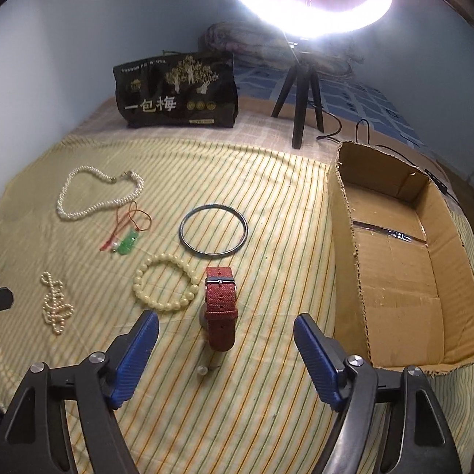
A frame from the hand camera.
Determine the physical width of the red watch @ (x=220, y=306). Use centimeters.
2.0 cm.
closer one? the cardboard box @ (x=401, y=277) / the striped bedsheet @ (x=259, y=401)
The striped bedsheet.
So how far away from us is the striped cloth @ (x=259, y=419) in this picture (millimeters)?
139 mm.
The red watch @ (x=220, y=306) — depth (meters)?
0.137 m.
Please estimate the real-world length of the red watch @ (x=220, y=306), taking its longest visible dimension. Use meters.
0.061 m.
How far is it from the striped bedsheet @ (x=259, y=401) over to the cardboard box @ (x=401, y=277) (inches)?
7.8 in.
